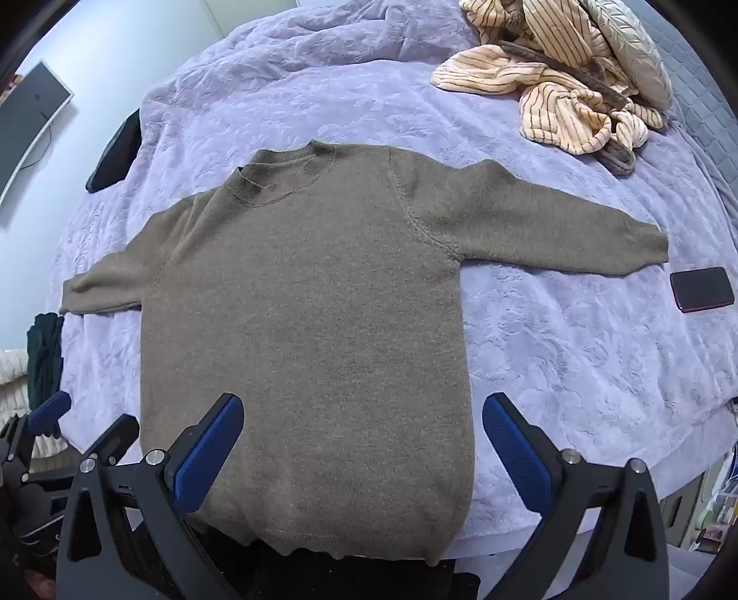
**Question:** From where this photo was taken, how far away is pixel 173,339, in cm? Reply in plain English.
**Answer:** Maybe 30.3 centimetres.

**Question:** From where this photo was taken, how far away is pixel 586,342, in cm? Reply in plain English.
**Answer:** Maybe 24.2 centimetres.

**Question:** From where this photo was taken, how far away is pixel 273,442, in cm? Reply in plain English.
**Answer:** Maybe 25.1 centimetres.

**Question:** From where this photo was taken, how far away is pixel 441,328, in cm? Reply in plain English.
**Answer:** Maybe 26.5 centimetres.

**Question:** From where this photo was taken, how far away is pixel 188,421, in cm? Reply in plain English.
**Answer:** Maybe 26.4 centimetres.

**Question:** From where this photo was taken, how far away is pixel 210,250, in cm? Reply in plain English.
**Answer:** Maybe 33.3 centimetres.

**Question:** Determine the distance from pixel 441,328 to pixel 273,442. Report lengths in cm. Reply in plain English.
**Answer:** About 20.2 centimetres, straight-line.

